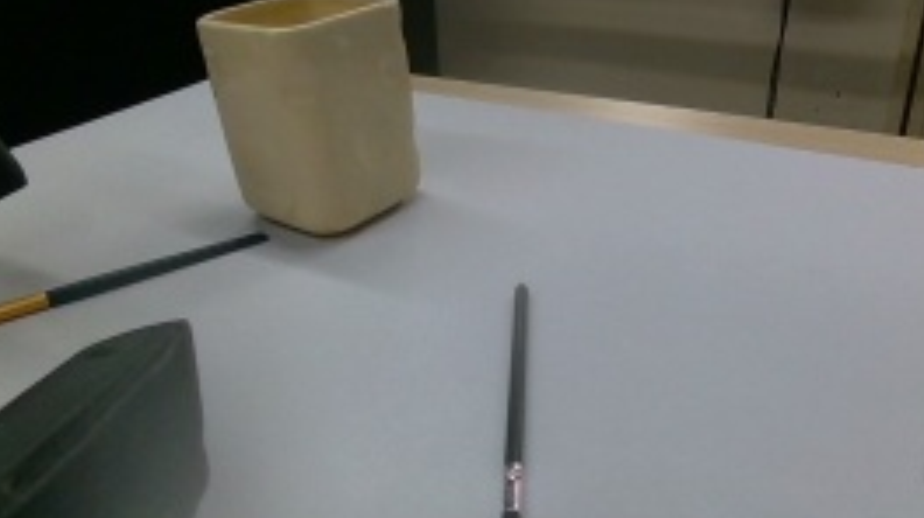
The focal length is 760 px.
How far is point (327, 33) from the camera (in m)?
0.35
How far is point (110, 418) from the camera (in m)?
0.07
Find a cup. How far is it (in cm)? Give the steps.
Position in the image: (313, 103)
Opposite edges: (225, 135), (412, 88)
Span in the image = sqrt((412 - 225)**2 + (135 - 88)**2) = 193 px
True span ~ 10.0 cm
Distance = focal length * true span / span in the image = 760 * 10.0 / 193 = 39.4 cm
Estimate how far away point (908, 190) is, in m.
0.40
